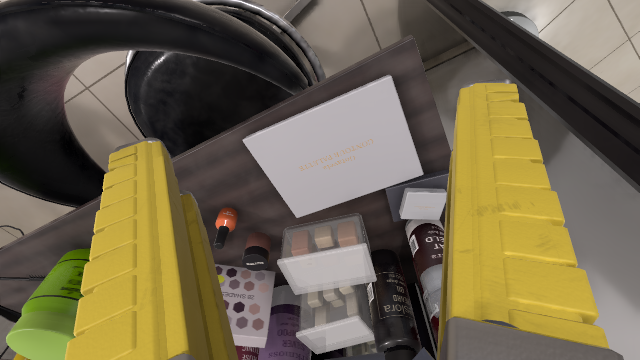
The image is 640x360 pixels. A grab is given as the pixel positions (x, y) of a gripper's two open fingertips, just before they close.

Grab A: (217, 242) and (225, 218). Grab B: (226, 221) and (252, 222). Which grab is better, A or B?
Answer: A

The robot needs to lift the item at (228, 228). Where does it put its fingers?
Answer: [[206, 223], [241, 234]]

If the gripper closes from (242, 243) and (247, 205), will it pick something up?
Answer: No

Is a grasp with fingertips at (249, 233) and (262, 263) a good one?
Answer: Yes

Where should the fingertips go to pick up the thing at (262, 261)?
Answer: [[238, 245], [276, 251]]

